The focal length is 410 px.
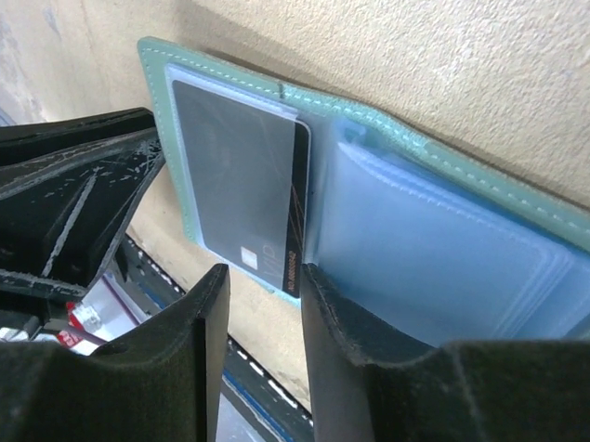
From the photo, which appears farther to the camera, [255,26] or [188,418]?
[255,26]

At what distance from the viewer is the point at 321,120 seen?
10.9 centimetres

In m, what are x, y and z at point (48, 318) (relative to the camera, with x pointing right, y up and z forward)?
(-0.106, -0.042, 0.165)

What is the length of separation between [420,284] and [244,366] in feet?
0.71

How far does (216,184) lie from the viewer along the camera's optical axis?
0.15 m

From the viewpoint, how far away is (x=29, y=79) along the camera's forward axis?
0.32 meters

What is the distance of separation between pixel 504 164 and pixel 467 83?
20mm

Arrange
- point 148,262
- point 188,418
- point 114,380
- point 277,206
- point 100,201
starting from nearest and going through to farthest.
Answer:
point 114,380 < point 188,418 < point 277,206 < point 100,201 < point 148,262

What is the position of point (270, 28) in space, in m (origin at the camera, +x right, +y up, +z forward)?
(-0.007, 0.056, 0.117)

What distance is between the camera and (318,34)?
107 millimetres

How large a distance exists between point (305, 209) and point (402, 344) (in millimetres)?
64

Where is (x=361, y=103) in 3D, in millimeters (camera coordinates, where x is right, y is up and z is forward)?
(17, 30, 106)

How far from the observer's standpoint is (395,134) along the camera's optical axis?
100mm

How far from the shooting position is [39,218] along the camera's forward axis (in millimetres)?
158

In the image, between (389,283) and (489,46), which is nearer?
(489,46)

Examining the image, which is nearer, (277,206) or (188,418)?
(188,418)

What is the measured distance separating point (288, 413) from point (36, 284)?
19.1 centimetres

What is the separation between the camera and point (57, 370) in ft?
0.11

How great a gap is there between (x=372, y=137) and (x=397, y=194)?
1.6 cm

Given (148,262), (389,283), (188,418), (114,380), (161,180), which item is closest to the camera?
(114,380)

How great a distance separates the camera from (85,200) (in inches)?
6.42

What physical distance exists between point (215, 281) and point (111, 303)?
1.893ft

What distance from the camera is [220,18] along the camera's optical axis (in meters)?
0.13
